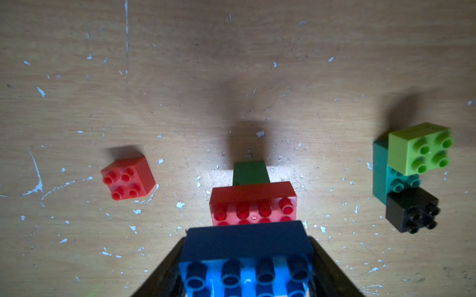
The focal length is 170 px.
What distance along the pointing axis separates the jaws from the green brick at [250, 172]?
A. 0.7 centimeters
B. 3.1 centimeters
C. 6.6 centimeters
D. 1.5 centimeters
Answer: C
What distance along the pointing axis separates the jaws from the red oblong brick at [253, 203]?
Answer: 2.5 centimeters
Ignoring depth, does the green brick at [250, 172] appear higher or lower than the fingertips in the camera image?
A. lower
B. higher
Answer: B
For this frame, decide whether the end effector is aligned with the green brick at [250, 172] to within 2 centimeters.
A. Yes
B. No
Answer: A
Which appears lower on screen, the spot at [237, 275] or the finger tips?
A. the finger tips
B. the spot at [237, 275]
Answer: B
